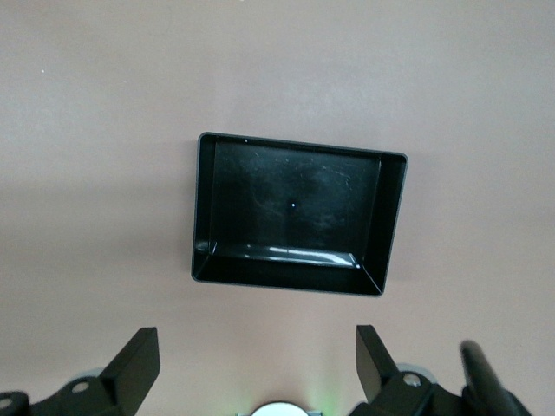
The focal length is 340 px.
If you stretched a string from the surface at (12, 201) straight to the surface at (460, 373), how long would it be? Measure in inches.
~37.6 inches
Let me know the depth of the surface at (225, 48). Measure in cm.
~55.9 centimeters
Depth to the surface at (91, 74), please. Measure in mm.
~565 millimeters
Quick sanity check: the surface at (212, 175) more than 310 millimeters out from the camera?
yes
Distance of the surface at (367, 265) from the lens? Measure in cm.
~62.9 centimeters
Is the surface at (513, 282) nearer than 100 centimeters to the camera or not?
yes
